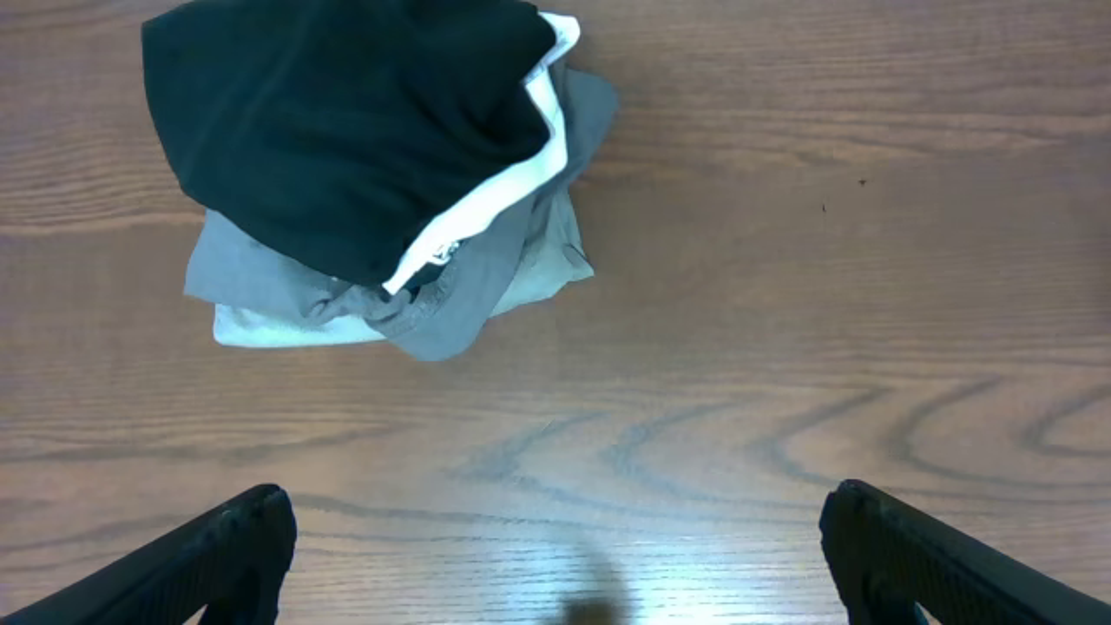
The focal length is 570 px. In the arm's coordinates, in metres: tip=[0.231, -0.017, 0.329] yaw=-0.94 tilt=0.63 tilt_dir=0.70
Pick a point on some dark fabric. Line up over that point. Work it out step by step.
Dark fabric: at (341, 106)
Spot straight below the gripper: (576, 433)
Gap right in the picture: about -0.119 m
Gap up in the picture: about 0.166 m
Picture right, in the arm's axes = (cos(yaw), sin(yaw)) = (cos(-0.94), sin(-0.94)) = (0.590, -0.808)
Picture up, in the arm's axes = (-sin(yaw), cos(yaw)) = (0.808, 0.590)
Move = gap right * picture right + gap up * picture up = -0.119 * (0.590, -0.808) + 0.166 * (0.808, 0.590) = (0.064, 0.194) m
Target = tip + move = (0.231, -0.017) + (0.064, 0.194) = (0.295, 0.177) m
Length of the move = sqrt(0.064^2 + 0.194^2) = 0.204 m
Lined up before the move (within 0.02 m)? 0.204 >= 0.02, so no
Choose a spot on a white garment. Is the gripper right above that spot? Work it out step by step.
White garment: at (464, 219)
Spot straight below the gripper: (576, 433)
Gap right in the picture: about -0.069 m
Gap up in the picture: about 0.132 m
Picture right, in the arm's axes = (cos(yaw), sin(yaw)) = (cos(-0.94), sin(-0.94)) = (0.590, -0.808)
Picture up, in the arm's axes = (-sin(yaw), cos(yaw)) = (0.808, 0.590)
Move = gap right * picture right + gap up * picture up = -0.069 * (0.590, -0.808) + 0.132 * (0.808, 0.590) = (0.066, 0.134) m
Target = tip + move = (0.231, -0.017) + (0.066, 0.134) = (0.297, 0.117) m
Length of the move = sqrt(0.066^2 + 0.134^2) = 0.149 m
Lined up (within 0.02 m)? 0.149 >= 0.02, so no
